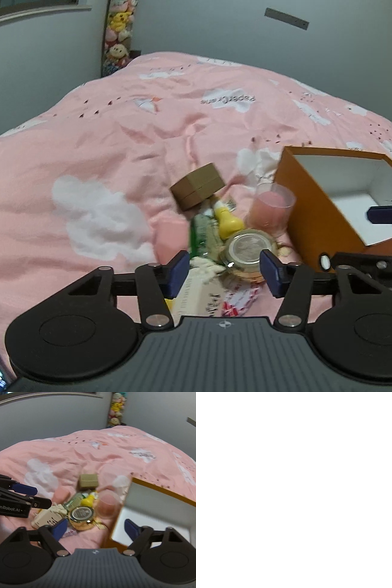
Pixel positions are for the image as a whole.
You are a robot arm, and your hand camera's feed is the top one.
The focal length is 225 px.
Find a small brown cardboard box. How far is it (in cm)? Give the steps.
Position in the image: (198, 187)
Edges: (175, 201), (219, 172)
Size in the image = sqrt((219 - 175)**2 + (201 - 172)**2) = 53 px
Real size ~ 8.1 cm
Distance = focal length * real size / size in the image = 225 * 8.1 / 53 = 34.4 cm
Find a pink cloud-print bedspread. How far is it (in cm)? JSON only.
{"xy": [109, 142], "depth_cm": 29.6}
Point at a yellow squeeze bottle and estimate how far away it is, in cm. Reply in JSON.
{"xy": [228, 222], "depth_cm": 31.0}
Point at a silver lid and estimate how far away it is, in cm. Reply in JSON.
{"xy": [248, 252], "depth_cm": 27.1}
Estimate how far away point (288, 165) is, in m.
0.34
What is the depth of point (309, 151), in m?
0.37
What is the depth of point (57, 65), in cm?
100.9
